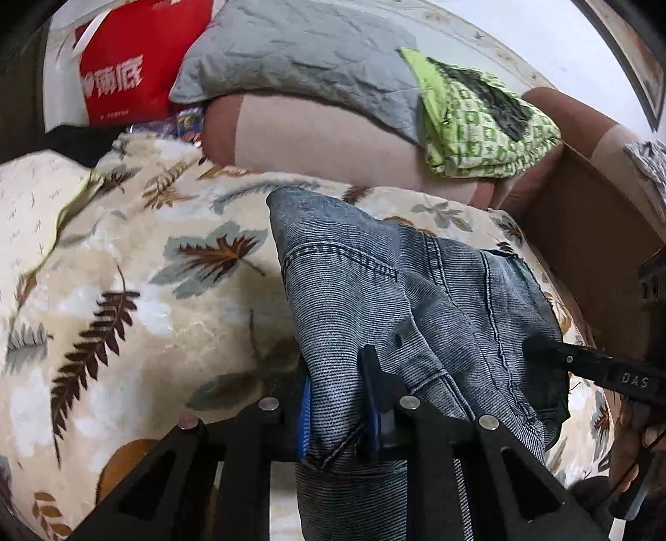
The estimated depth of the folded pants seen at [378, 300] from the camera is 138 mm.
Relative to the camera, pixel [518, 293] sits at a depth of 177 mm.
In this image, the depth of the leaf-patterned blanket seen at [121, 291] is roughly 238 mm.
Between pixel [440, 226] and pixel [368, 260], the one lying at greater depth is pixel [440, 226].
